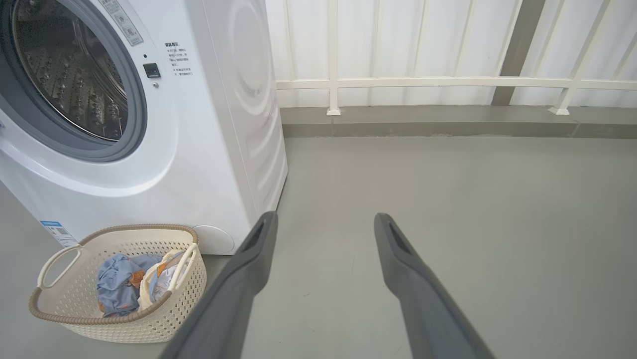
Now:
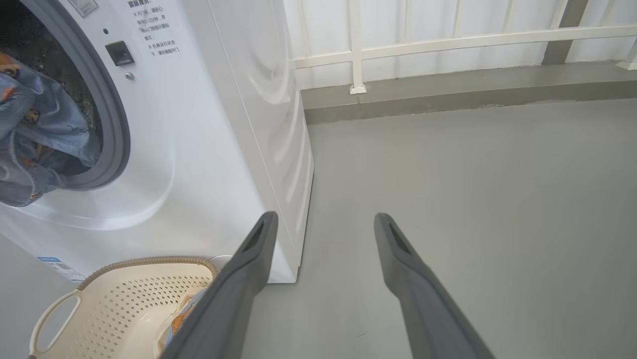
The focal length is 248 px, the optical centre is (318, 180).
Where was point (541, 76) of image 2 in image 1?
[490, 114]
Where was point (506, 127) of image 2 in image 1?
[451, 154]
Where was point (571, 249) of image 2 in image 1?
[475, 246]
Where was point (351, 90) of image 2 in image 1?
[327, 112]
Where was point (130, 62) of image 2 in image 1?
[158, 76]
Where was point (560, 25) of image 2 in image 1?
[500, 74]
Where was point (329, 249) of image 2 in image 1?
[290, 235]
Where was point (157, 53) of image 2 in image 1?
[178, 74]
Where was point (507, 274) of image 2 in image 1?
[422, 260]
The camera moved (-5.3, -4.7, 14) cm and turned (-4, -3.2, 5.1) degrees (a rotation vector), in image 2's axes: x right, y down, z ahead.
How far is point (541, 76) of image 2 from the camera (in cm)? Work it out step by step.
Match in image 1: (490, 114)
Lens distortion: too large to triangulate
Estimated depth ≈ 93.0 cm
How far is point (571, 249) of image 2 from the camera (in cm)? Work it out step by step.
Match in image 1: (475, 246)
Lens distortion: too large to triangulate
Estimated depth ≈ 46.4 cm
